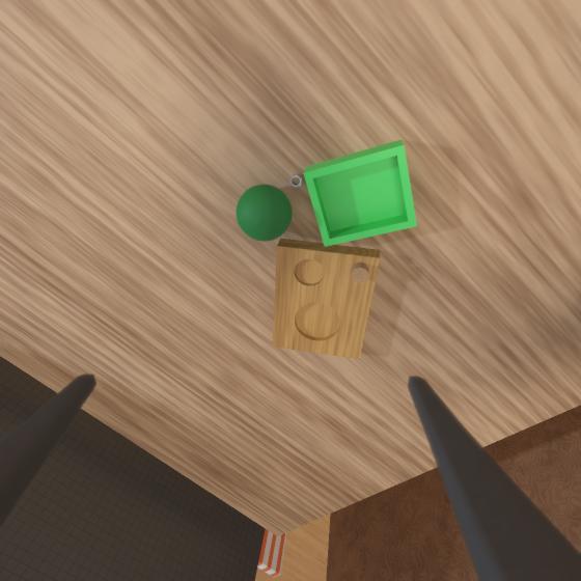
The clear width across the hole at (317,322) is 1.8 inches.
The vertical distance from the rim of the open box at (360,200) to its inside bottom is 0.7 inches.
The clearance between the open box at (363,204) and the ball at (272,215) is 0.7 inches.
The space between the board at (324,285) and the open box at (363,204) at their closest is 0.3 inches.
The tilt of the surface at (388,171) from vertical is 90 degrees.
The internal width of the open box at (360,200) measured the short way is 2.1 inches.
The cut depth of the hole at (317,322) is 0.2 inches.
